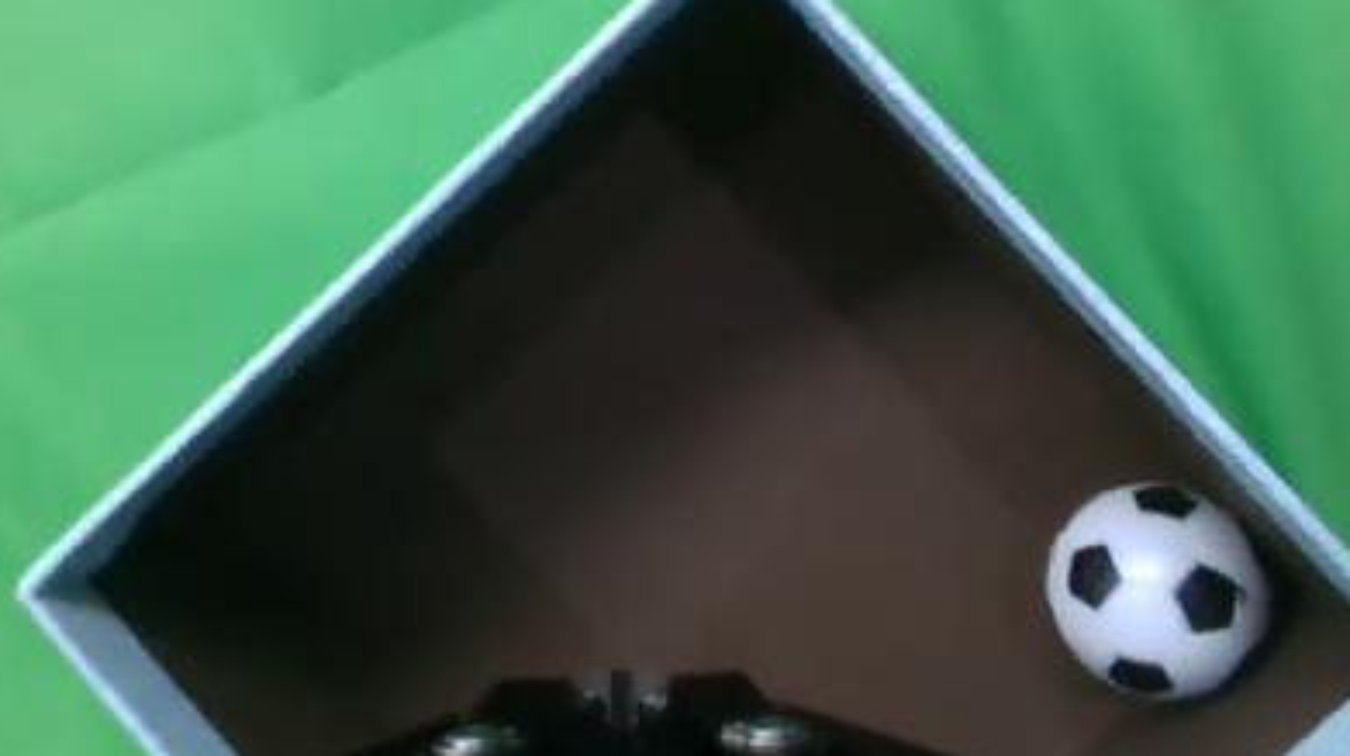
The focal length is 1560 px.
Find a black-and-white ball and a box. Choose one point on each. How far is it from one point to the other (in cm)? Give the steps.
Black-and-white ball: at (1158, 588), depth ~ 24.9 cm
Box: at (695, 415), depth ~ 29.0 cm
Gap in the image plane ~ 7.6 cm
Depth gap = 29.0 - 24.9 = 4.1 cm
Distance = sqrt(gap in the image plane**2 + depth gap**2) = sqrt(7.6**2 + 4.1**2) = 8.6 cm
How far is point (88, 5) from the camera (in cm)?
30.8
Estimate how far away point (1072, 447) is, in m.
0.282
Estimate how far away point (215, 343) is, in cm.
30.5
